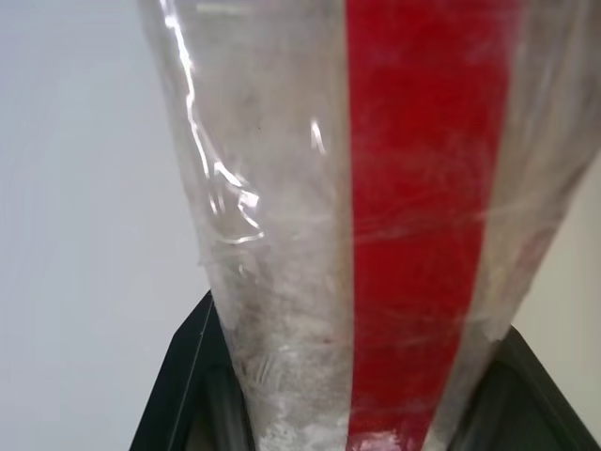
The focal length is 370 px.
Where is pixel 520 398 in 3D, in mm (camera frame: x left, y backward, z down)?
(-38, -65, 30)

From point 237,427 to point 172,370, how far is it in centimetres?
1.5

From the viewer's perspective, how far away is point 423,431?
6.8cm

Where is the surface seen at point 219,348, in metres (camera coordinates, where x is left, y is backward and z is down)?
(0.015, -0.068, 0.022)

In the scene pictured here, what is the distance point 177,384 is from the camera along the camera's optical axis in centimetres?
6.3

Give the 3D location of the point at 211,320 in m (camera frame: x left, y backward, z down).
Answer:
(0.018, -0.072, 0.018)

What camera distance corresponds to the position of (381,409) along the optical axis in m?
0.068

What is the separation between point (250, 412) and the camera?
7.0 cm

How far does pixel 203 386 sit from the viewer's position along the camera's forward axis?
6.3cm

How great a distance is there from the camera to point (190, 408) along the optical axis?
0.059 m

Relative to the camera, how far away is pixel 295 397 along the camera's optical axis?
0.069m

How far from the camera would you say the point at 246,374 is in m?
0.068

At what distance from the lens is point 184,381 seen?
63mm
